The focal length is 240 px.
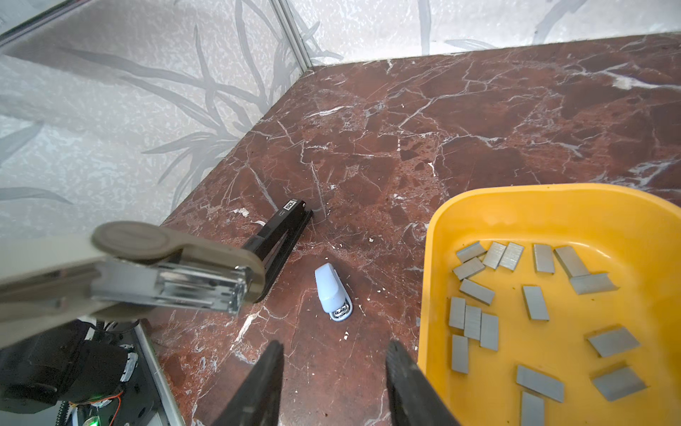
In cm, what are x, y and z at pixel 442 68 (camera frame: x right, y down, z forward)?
(21.5, -26.5, 46.5)

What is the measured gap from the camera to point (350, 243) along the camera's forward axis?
0.327 meters

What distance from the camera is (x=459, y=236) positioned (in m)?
0.257

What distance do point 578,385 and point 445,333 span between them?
9.0 cm

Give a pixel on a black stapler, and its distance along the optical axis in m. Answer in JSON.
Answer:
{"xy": [280, 236], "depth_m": 0.344}

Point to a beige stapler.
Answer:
(165, 272)

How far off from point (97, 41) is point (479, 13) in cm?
72.7

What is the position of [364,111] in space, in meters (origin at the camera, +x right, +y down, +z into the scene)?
(0.066, -0.198, 0.490)

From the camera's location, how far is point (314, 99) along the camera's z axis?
60.8 cm

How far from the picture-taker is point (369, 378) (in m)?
0.233

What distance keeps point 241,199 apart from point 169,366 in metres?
0.276

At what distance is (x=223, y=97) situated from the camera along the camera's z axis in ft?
2.120

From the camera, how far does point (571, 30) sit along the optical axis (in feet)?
1.286

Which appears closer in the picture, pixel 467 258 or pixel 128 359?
pixel 467 258

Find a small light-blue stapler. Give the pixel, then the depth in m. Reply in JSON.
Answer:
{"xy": [333, 291], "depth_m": 0.255}

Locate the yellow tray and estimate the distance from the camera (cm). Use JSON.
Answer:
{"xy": [431, 257], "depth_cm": 20.7}

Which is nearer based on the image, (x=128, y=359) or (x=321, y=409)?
(x=321, y=409)

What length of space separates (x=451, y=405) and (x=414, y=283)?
4.04 inches

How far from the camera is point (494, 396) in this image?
0.623 ft

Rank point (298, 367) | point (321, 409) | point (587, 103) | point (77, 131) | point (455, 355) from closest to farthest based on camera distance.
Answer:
point (455, 355) < point (321, 409) < point (298, 367) < point (587, 103) < point (77, 131)

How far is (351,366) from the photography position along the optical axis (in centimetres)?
24.5
